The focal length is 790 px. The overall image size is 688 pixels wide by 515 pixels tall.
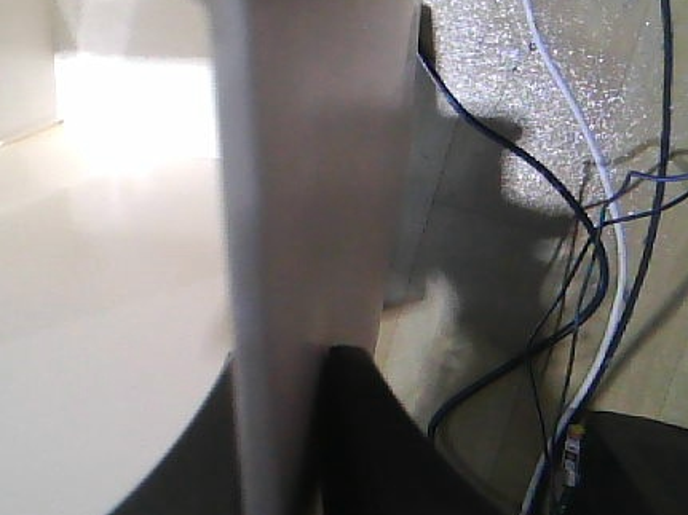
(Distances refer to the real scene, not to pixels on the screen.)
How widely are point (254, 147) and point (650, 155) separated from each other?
76.4 centimetres

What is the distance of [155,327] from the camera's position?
35.1 cm

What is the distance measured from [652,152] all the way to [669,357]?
0.19 m

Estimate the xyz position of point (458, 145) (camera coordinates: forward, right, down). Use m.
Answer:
(0.770, 0.111, -0.108)

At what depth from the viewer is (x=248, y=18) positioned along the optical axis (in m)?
0.07

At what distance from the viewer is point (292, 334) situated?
11.3cm

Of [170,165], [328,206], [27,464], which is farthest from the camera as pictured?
[170,165]

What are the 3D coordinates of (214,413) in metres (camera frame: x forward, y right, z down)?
(0.095, -0.015, 0.019)

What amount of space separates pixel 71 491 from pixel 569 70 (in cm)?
62.4

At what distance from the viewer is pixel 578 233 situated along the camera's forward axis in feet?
2.60

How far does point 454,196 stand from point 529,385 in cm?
20.9

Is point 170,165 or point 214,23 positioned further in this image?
point 170,165

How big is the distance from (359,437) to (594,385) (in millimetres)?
777

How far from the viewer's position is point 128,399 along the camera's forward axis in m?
0.30

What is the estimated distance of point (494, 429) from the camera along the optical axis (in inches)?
33.19

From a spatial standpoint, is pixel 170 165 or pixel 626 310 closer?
pixel 170 165

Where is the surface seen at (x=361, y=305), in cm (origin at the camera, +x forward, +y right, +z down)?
(17.7, 0.4, 1.1)

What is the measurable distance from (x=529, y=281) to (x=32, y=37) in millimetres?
512

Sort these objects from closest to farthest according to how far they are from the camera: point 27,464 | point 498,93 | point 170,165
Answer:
point 27,464
point 170,165
point 498,93

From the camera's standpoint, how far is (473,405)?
0.84 meters

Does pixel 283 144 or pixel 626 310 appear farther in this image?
pixel 626 310

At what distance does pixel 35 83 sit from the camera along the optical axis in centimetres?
57.1

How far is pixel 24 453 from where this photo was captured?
273 millimetres
